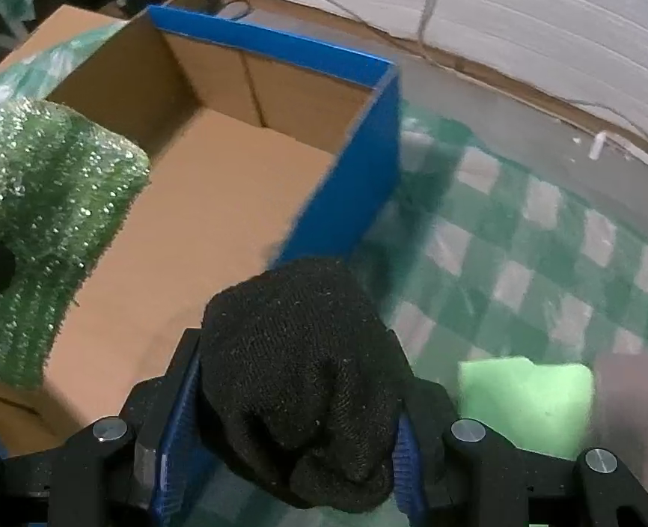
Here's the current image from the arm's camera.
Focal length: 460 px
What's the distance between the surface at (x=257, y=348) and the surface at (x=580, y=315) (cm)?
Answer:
Approx. 27.6 centimetres.
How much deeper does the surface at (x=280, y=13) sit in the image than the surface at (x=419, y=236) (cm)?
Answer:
Approx. 68.9 centimetres.
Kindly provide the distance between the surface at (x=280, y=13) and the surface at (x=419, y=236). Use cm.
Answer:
Approx. 91.7 centimetres.
